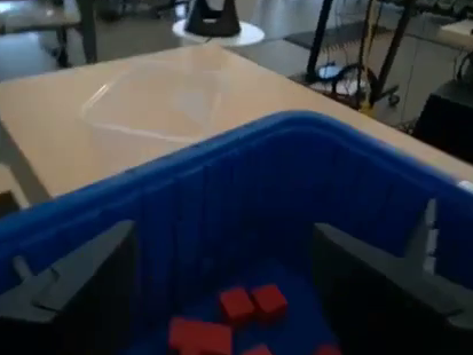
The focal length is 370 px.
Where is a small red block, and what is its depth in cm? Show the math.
Location: (269, 298)
Edges: (265, 285), (276, 319)
Apparent span = √((276 - 265)² + (319 - 285)²) = 36 px
Real span ≈ 3.6 cm
Distance = focal length · real span / apparent span = 370 · 3.6 / 36 = 37.0 cm
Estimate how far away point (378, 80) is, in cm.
205.1
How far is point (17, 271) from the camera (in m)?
0.23
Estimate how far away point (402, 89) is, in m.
2.63
